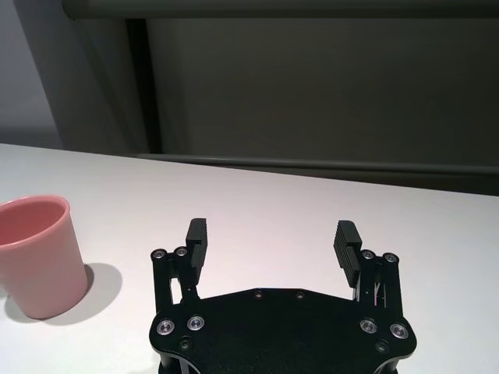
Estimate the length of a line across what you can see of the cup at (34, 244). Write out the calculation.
True size ~ 9.9 cm
Edges: (23, 198), (52, 315)
Size in the image = sqrt((52 - 23)**2 + (315 - 198)**2) = 121 px
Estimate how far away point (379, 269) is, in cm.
14.3
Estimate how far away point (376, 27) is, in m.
0.76
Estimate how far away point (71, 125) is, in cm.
64.2
